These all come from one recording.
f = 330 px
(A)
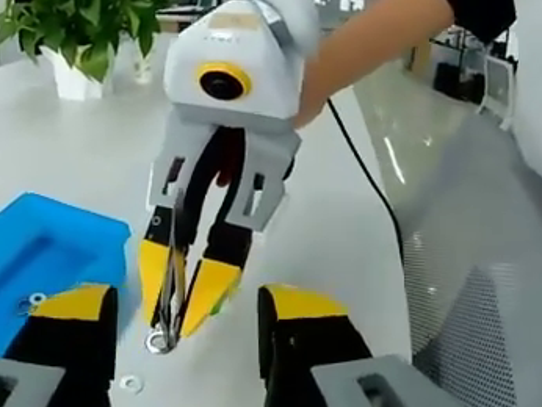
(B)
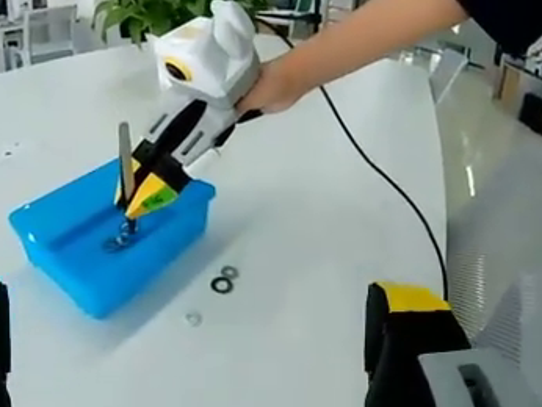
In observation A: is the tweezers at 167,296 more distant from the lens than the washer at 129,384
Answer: No.
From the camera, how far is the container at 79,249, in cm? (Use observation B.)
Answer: 27.7 cm.
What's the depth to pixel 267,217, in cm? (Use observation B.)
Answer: 37.7 cm.
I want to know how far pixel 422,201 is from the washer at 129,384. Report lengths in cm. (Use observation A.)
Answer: 36.1 cm.
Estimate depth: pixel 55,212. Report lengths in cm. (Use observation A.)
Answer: 25.5 cm.
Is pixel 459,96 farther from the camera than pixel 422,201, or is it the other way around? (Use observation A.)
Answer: Pixel 459,96.
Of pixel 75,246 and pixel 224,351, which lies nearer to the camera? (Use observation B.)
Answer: Pixel 224,351.
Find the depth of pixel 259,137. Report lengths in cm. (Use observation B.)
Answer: 55.5 cm.
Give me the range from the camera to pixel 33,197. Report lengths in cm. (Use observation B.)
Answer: 31.9 cm.
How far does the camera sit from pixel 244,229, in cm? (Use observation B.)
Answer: 35.7 cm.
